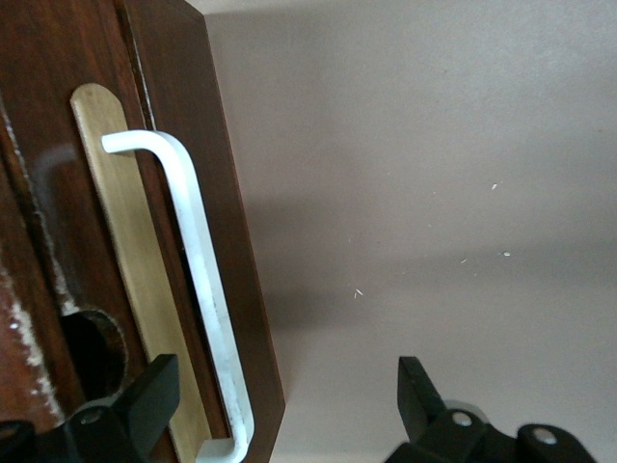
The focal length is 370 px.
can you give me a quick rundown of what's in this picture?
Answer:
a dark brown wooden panel on the left has a white bar handle fixed over a gold-coloured plate, with a round hole beside it. the rest is a plain greyish surface with a few pale specks on it. two black gripper fingers poke in along the bottom edge.
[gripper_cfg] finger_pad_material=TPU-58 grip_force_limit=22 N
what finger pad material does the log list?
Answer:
the log lists the finger pad material as TPU-58.
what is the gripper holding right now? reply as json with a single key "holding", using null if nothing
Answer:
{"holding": null}
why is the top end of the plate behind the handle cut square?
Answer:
it isn't, the top end is rounded
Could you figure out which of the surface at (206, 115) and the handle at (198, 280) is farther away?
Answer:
The surface at (206, 115)
